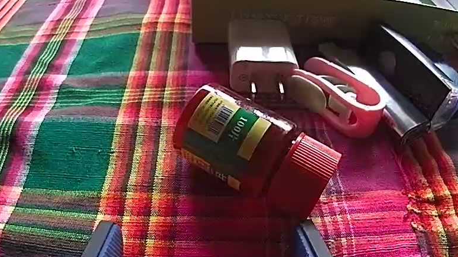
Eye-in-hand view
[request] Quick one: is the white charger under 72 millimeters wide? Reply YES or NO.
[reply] YES
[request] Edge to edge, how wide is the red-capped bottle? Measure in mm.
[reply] 30
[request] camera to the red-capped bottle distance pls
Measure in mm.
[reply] 121
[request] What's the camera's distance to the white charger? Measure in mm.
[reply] 168
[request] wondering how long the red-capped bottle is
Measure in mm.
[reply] 55
